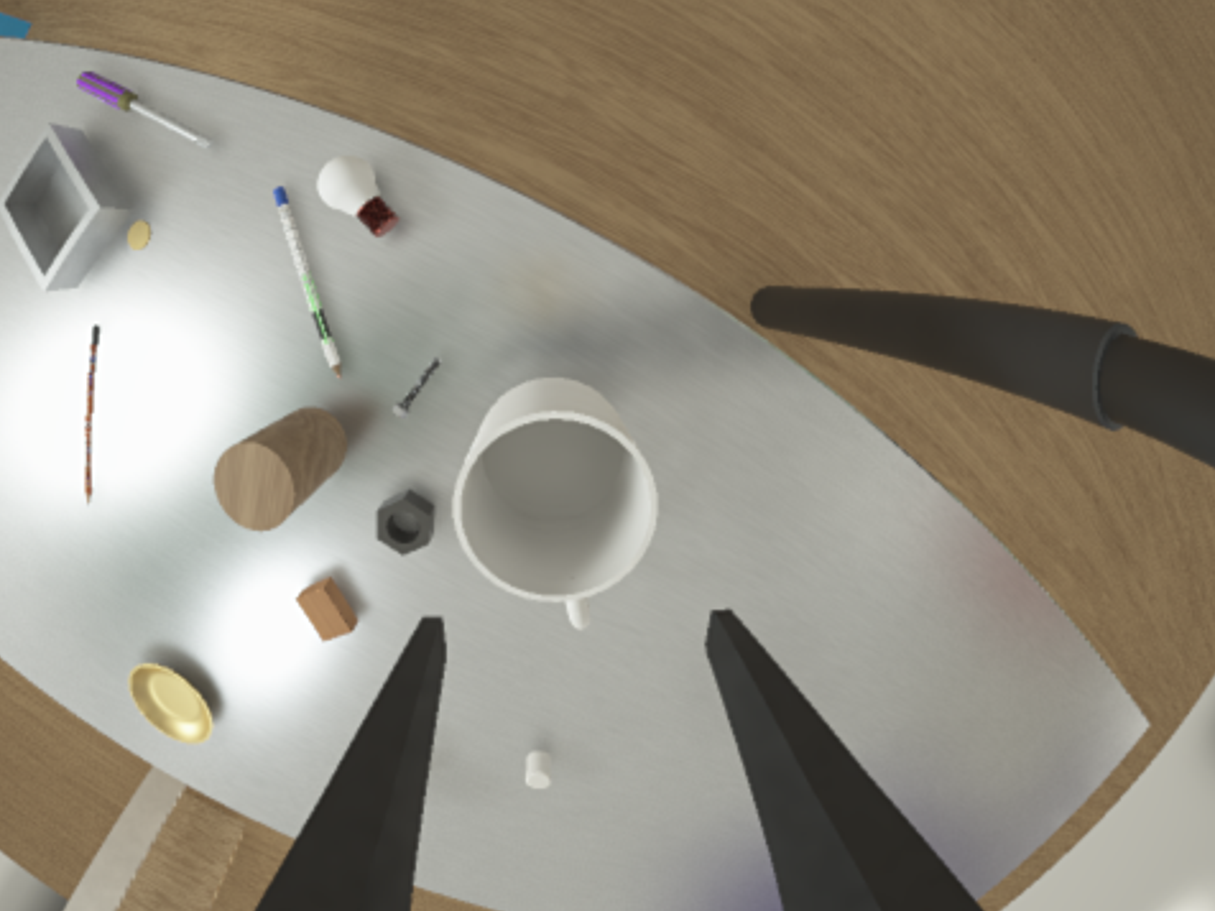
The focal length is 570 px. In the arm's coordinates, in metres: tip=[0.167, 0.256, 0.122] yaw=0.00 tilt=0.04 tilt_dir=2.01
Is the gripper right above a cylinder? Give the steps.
Cylinder: pixel (279, 468)
Where the gripper would land: (559, 436)
Error right in the picture ≈ -0.132 m
Error up in the picture ≈ 0.008 m, ignoring height (the point only appears below the landing spot because of the viewpoint)
Picture right, in the arm's axes = (cos(yaw), sin(yaw)) = (cos(0.00), sin(0.00)) = (1.000, 0.000)
Picture up, in the arm's axes = (-sin(yaw), cos(yaw)) = (0.000, 1.000)
Move = error right × picture right + error up × picture up = -0.132 × (1.000, 0.000) + 0.008 × (0.000, 1.000) = (-0.132, 0.008) m
New position = tip + move = (0.167, 0.256) + (-0.132, 0.008) = (0.035, 0.264) m
Distance to move = √((-0.132)² + 0.008²) = 0.132 m
Lined up (within 0.02 m)? 0.132 ≥ 0.02, so no
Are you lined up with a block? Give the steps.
Block: pixel (325, 611)
Where the gripper would land: (559, 436)
Error right in the picture ≈ -0.152 m
Error up in the picture ≈ -0.111 m
Picture right, in the arm's axes = (cos(yaw), sin(yaw)) = (cos(0.00), sin(0.00)) = (1.000, 0.000)
Picture up, in the arm's axes = (-sin(yaw), cos(yaw)) = (0.000, 1.000)
Move = error right × picture right + error up × picture up = -0.152 × (1.000, 0.000) + (-0.111) × (0.000, 1.000) = (-0.152, -0.111) m
New position = tip + move = (0.167, 0.256) + (-0.152, -0.111) = (0.015, 0.145) m
Distance to move = √((-0.152)² + (-0.111)²) = 0.188 m
Lined up (within 0.02 m)? 0.188 ≥ 0.02, so no
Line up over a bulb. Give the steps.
Bulb: pixel (356, 192)
Where the gripper would land: (559, 436)
Error right in the picture ≈ -0.103 m
Error up in the picture ≈ 0.139 m
Picture right, in the arm's axes = (cos(yaw), sin(yaw)) = (cos(0.00), sin(0.00)) = (1.000, 0.000)
Picture up, in the arm's axes = (-sin(yaw), cos(yaw)) = (0.000, 1.000)
Move = error right × picture right + error up × picture up = -0.103 × (1.000, 0.000) + 0.139 × (0.000, 1.000) = (-0.103, 0.139) m
New position = tip + move = (0.167, 0.256) + (-0.103, 0.139) = (0.064, 0.395) m
Distance to move = √((-0.103)² + 0.139²) = 0.173 m
Lined up to begin with (within 0.02 m)? 0.173 ≥ 0.02, so no
